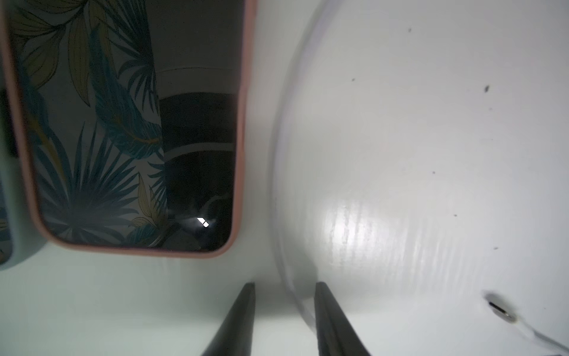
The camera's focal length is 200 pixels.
<question>what correction lines the end effector up with the phone located at (127,76)? horizontal and vertical
Tell me briefly.</question>
<answer>Move the gripper 0.057 meters to the left and 0.086 meters up.</answer>
<question>Compute the depth of the phone located at (127,76) in camera coordinates. Tell me briefly.</question>
<answer>The camera is 0.072 meters from the phone located at (127,76).</answer>
